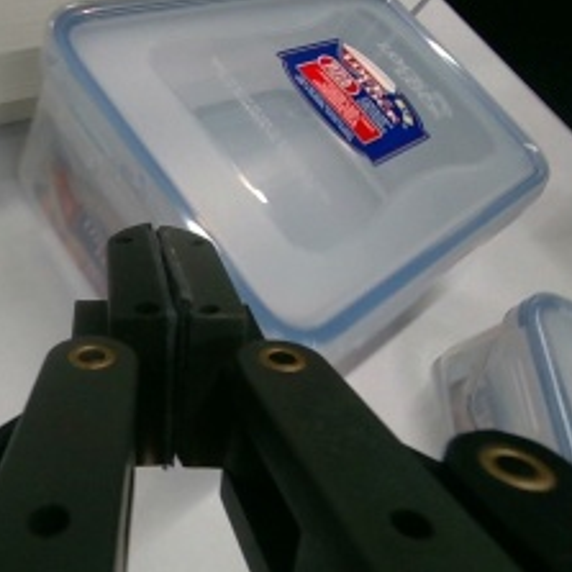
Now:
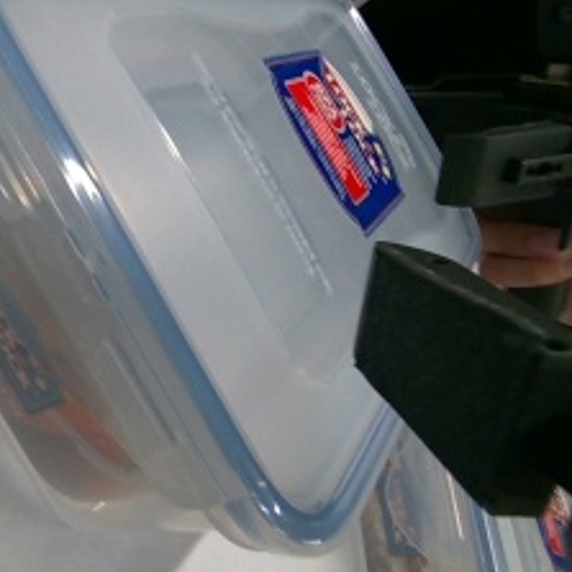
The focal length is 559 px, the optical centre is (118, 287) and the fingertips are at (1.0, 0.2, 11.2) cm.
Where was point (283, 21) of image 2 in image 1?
[303, 23]
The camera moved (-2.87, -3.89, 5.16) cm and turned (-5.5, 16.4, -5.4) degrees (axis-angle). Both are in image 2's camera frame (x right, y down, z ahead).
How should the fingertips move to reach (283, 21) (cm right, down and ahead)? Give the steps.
In image 1: (303, 23)
Lens distortion: small
Without the rotation = (303, 23) rotated by (5.5, -16.4, 5.4) degrees = (167, -17)
Parallax in x = 167 - 283 = -116 px
Pixels from centre = 167 - 118 = 49 px
Depth = (focal length * move right - pixels from centre * move ahead) / parallax = (559 * (-2.87) - 49 * 5.16) / (-116) = (-1604.33 - 252.84) / (-116) = -1857.17 / (-116) = 16.0 cm
Right of the camera = (x - centre x) * depth / focal length = (283 - 118) * 16.0 / 559 = 4.7 cm
Down from the camera = (y - centre y) * depth / focal length = (21 - 287) * 16.0 / 559 = -7.6 cm
From the fingertips = (right, down, depth) - fingertips = (4.7, -7.6, 16.0) - (1.0, 0.2, 11.2) = (3.7, -7.8, 4.8) cm
Would closing now pinch that exact spot? no
